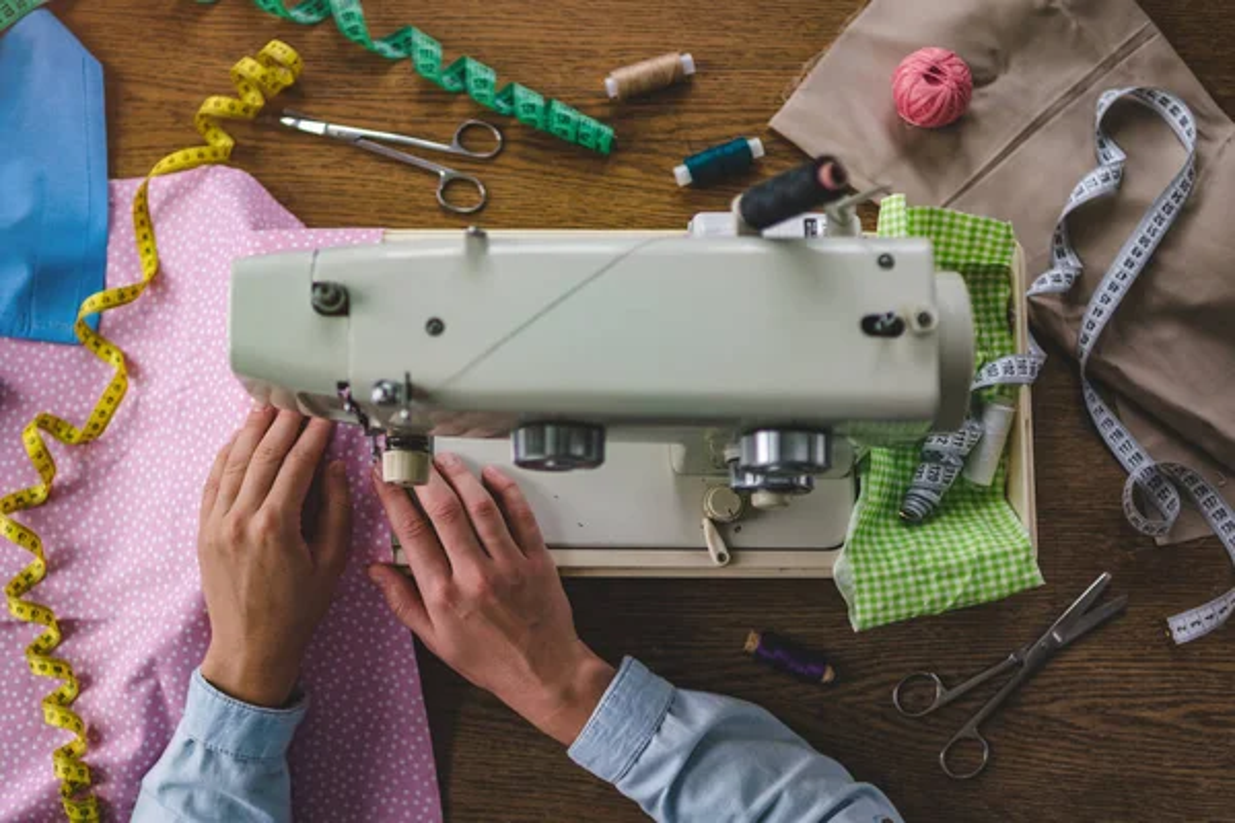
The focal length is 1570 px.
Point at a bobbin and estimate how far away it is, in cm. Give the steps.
Position in the image: (647, 64)
Endpoints: (606, 89), (692, 60)
Span in pixels = sqrt((692 - 606)^2 + (89 - 60)^2) = 91 px
Actual span: about 5.9 cm
Distance = focal length * actual span / span in pixels = 1570 * 5.9 / 91 = 101.8 cm
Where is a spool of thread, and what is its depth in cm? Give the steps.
Position in the image: (793, 194)
Endpoints: (737, 215), (844, 171)
Span in pixels = sqrt((844 - 737)^2 + (215 - 171)^2) = 116 px
Actual span: about 5.3 cm
Distance = focal length * actual span / span in pixels = 1570 * 5.3 / 116 = 71.7 cm
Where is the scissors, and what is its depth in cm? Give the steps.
Position in the image: (1013, 661)
Endpoints: (910, 717), (1126, 597)
Span in pixels = sqrt((1126 - 910)^2 + (717 - 597)^2) = 247 px
Actual span: about 15.6 cm
Distance = focal length * actual span / span in pixels = 1570 * 15.6 / 247 = 99.2 cm
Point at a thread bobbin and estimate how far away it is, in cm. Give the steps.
Position in the image: (789, 657)
Endpoints: (746, 640), (834, 677)
Span in pixels = sqrt((834 - 746)^2 + (677 - 640)^2) = 95 px
Actual span: about 6.0 cm
Distance = focal length * actual span / span in pixels = 1570 * 6.0 / 95 = 99.2 cm
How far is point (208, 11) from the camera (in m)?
1.030
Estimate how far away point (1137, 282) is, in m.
1.015
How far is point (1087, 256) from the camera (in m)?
1.019
